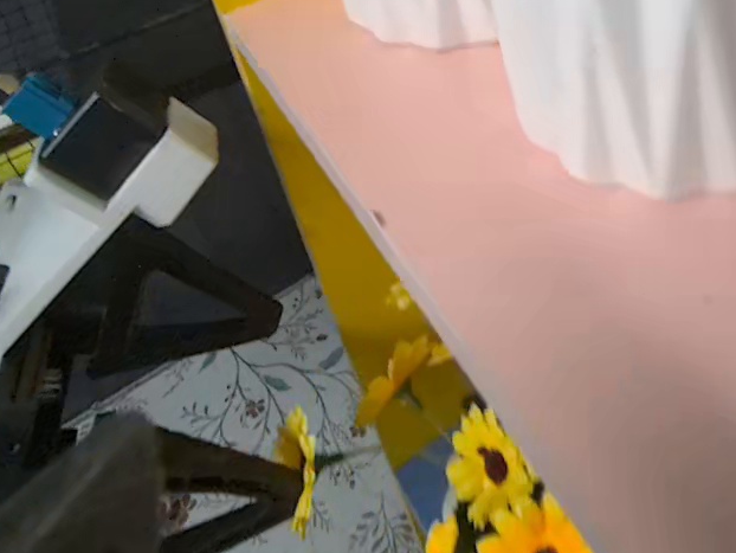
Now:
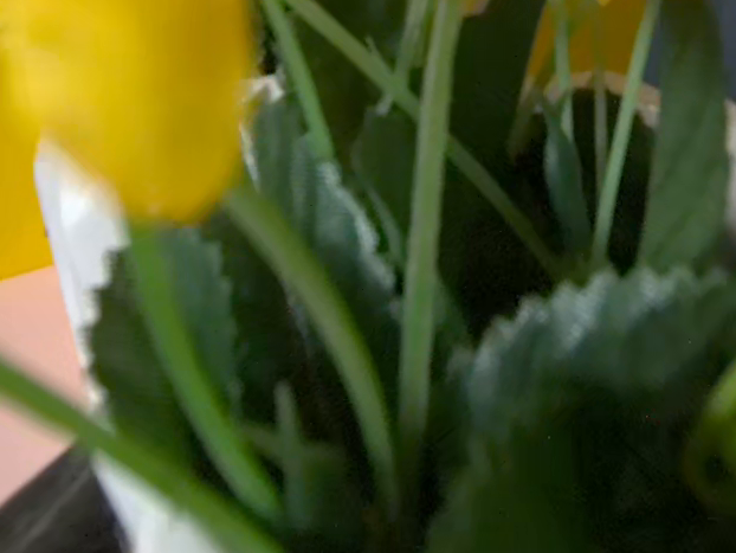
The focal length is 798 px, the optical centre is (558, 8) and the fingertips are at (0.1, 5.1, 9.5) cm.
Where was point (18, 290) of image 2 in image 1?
[293, 0]
